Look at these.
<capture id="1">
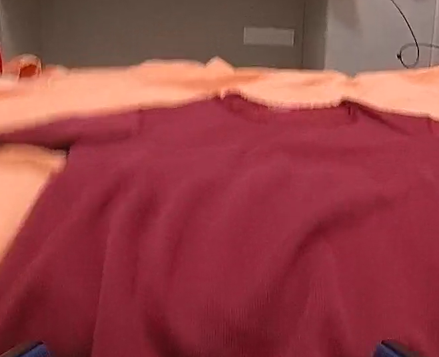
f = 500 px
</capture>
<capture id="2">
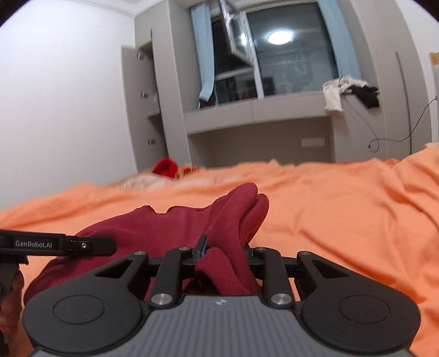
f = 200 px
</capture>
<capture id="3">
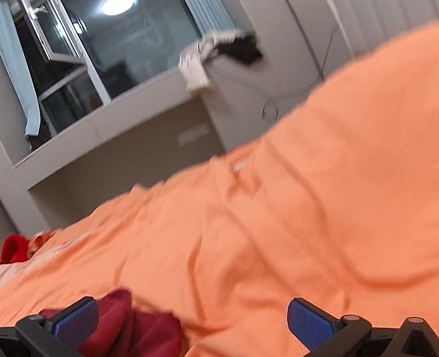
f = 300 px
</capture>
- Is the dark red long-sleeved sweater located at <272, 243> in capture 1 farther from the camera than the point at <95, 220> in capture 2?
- no
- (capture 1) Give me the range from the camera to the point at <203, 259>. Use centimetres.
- approximately 25.5 centimeters
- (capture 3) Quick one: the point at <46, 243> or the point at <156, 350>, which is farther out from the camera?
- the point at <46, 243>
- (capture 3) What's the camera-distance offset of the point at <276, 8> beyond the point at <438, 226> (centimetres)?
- approximately 138.8 centimeters
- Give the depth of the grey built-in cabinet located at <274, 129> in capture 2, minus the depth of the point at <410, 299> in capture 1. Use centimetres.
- 183.9 centimeters
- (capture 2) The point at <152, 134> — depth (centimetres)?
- approximately 222.3 centimeters
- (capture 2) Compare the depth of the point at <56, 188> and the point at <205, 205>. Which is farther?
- the point at <56, 188>
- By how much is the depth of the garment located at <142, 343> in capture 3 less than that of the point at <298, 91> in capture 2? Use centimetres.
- 186.0 centimeters
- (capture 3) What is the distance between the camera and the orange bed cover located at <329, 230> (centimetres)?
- approximately 29.3 centimeters
